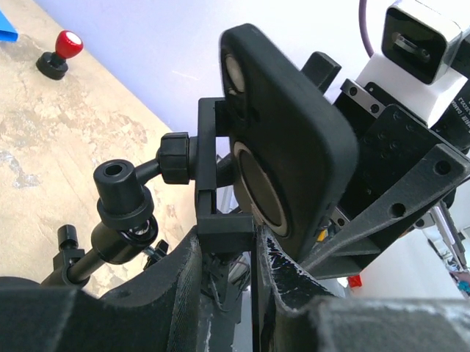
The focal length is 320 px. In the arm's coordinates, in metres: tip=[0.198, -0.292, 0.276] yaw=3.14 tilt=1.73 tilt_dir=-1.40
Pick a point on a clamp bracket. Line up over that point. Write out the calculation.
Clamp bracket: pixel (217, 221)
Spot straight below the gripper: (234, 232)
Gap right in the image ≈ -0.013 m
Gap up in the image ≈ -0.007 m (measured parallel to the ground, though from here the point appears above the landing spot)
Image right, in the arm's axes = (cos(yaw), sin(yaw)) = (cos(3.14), sin(3.14)) = (-1.000, 0.002)
Image up, in the arm's axes = (-sin(yaw), cos(yaw)) = (-0.002, -1.000)
Move = gap right × image right + gap up × image up = -0.013 × (-1.000, 0.002) + (-0.007) × (-0.002, -1.000) = (0.013, 0.007) m
New position = tip + move = (0.198, -0.292) + (0.013, 0.007) = (0.211, -0.285) m
Distance to move = √(0.013² + 0.007²) = 0.015 m
Already lined up (within 0.02 m)? 0.015 < 0.02, so yes
